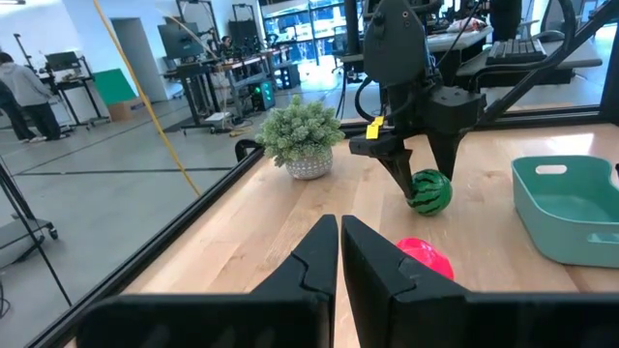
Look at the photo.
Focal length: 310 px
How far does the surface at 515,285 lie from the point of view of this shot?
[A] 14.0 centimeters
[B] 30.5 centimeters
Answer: B
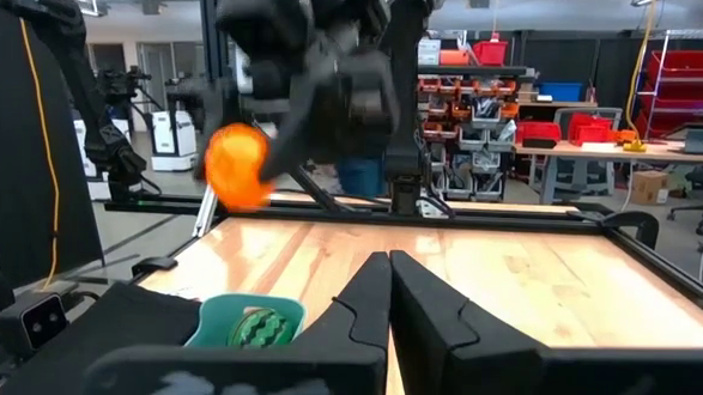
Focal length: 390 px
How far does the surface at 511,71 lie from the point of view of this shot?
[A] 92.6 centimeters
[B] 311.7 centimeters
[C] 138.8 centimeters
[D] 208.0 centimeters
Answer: D
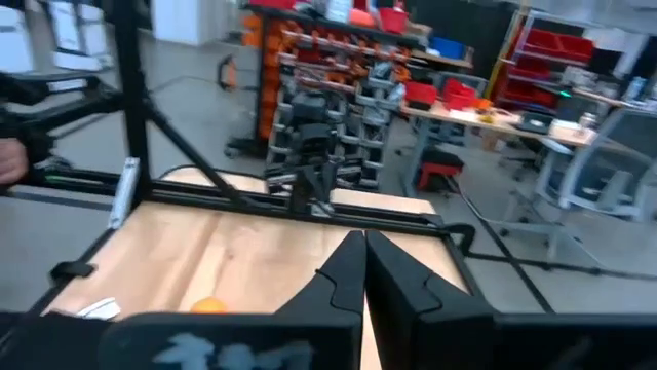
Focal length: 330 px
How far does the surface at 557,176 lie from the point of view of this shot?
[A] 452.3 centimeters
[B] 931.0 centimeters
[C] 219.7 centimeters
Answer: C
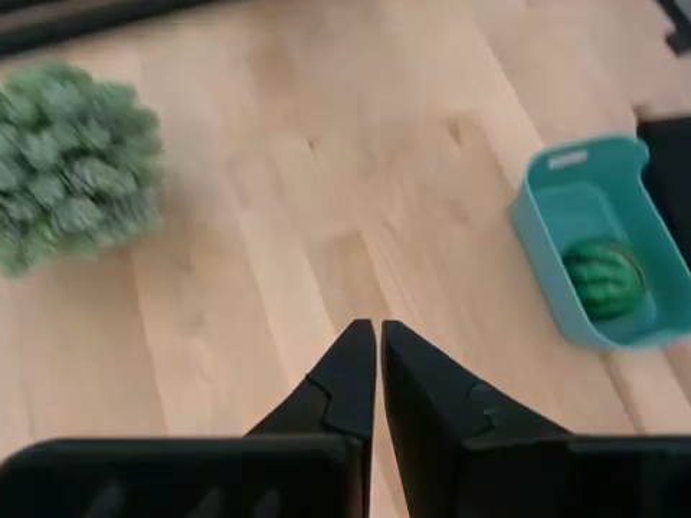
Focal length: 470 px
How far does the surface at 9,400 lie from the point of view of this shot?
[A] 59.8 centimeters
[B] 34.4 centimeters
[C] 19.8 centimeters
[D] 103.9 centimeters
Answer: B
